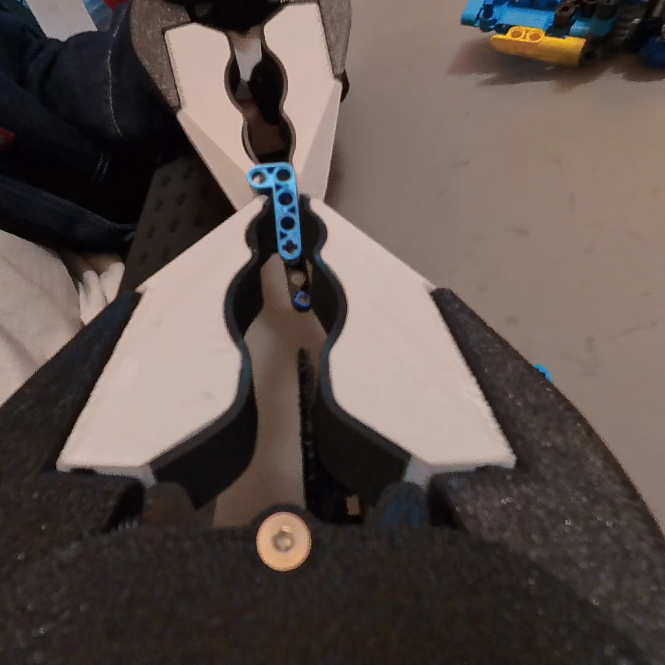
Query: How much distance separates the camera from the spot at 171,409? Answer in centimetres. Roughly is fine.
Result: 7 centimetres or so.
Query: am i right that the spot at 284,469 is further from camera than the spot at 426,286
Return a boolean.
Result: True
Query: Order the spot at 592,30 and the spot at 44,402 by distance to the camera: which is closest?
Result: The spot at 44,402 sits closer.
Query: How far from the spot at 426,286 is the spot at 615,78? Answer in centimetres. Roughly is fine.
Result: That's roughly 17 centimetres.
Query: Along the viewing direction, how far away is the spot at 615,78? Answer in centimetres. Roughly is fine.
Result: About 19 centimetres.
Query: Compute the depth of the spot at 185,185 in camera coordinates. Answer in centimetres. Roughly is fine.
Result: 29 centimetres, roughly.
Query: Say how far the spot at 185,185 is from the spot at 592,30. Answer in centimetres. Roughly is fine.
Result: About 24 centimetres.
